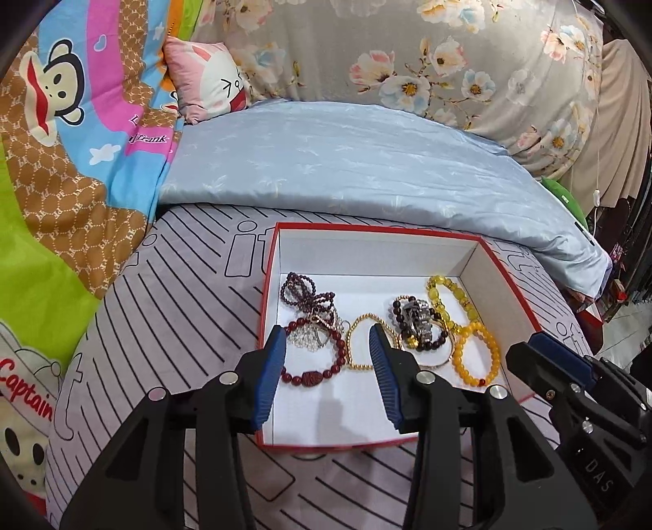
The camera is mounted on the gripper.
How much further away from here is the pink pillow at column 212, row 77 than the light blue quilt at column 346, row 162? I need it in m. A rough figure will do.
0.16

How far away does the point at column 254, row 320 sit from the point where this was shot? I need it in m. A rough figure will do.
0.22

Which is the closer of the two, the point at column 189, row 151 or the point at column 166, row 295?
point at column 166, row 295

